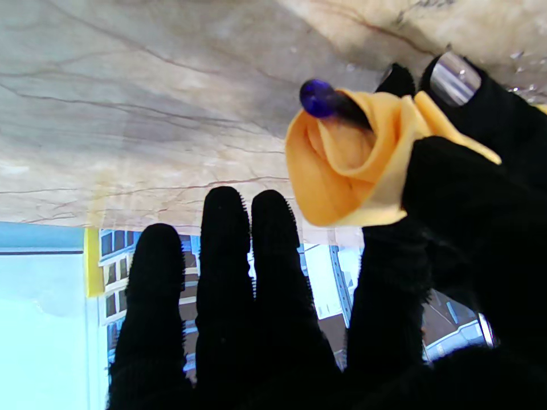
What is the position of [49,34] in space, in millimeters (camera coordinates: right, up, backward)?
(-70, 53, -100)

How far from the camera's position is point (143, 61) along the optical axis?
113 millimetres

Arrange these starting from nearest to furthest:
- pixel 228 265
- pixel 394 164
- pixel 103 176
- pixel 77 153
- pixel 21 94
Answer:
1. pixel 394 164
2. pixel 228 265
3. pixel 21 94
4. pixel 77 153
5. pixel 103 176

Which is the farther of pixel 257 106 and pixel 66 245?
pixel 66 245

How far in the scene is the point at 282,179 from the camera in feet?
0.737

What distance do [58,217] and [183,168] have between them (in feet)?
0.467

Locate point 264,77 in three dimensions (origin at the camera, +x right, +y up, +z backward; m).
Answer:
(-0.003, 0.051, -0.125)

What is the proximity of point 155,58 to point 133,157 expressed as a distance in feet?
0.265

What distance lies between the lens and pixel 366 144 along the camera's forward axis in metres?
0.093

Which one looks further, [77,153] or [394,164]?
[77,153]

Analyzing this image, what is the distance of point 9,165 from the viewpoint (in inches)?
7.00

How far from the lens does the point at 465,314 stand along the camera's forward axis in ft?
2.639

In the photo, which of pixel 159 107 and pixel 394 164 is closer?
pixel 394 164

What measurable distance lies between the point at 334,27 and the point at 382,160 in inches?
2.06

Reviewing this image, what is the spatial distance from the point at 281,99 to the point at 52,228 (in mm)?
262

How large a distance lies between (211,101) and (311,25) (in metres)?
0.054

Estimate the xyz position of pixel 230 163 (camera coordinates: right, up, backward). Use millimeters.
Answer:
(-26, 26, -194)

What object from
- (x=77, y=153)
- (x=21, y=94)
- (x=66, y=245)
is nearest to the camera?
(x=21, y=94)

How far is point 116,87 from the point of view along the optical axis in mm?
125

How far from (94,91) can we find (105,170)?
0.251ft

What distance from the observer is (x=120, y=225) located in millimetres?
303

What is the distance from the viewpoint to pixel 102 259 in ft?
1.025

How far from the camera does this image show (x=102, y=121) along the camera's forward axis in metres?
0.145
